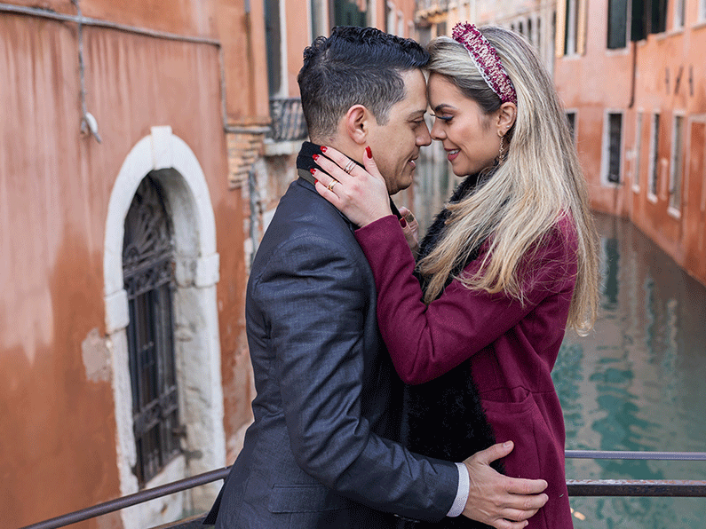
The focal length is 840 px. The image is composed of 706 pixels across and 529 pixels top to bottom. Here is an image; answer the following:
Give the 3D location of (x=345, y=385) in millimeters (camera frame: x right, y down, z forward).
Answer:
(-12, 210, 1456)

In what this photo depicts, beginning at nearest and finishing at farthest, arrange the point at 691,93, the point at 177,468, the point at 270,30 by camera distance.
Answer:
the point at 177,468, the point at 270,30, the point at 691,93

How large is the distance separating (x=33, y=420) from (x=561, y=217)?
379cm

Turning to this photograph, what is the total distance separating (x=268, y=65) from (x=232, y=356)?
3107 millimetres

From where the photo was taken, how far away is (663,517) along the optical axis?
7.34m

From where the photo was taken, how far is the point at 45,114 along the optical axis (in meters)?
4.72

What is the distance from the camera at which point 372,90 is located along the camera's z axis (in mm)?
1698

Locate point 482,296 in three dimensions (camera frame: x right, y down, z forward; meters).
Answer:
(0.25, 0.06, 1.65)

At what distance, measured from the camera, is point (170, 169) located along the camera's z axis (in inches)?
259

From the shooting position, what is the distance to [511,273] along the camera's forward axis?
1.63m

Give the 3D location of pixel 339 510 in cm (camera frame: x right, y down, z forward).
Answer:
(-3, 48, 165)

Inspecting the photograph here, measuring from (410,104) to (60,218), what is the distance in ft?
12.0

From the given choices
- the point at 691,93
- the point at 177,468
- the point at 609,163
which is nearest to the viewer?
the point at 177,468

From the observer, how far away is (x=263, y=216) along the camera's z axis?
8.39 m

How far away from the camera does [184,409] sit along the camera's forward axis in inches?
289

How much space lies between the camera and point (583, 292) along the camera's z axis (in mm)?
1883

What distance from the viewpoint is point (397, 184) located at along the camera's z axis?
1828 mm

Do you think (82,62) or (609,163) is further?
(609,163)

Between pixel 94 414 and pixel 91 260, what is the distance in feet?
3.17

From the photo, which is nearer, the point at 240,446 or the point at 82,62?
the point at 82,62

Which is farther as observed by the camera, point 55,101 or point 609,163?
point 609,163

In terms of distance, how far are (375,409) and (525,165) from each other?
612 millimetres

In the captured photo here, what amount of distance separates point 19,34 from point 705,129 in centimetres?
1059
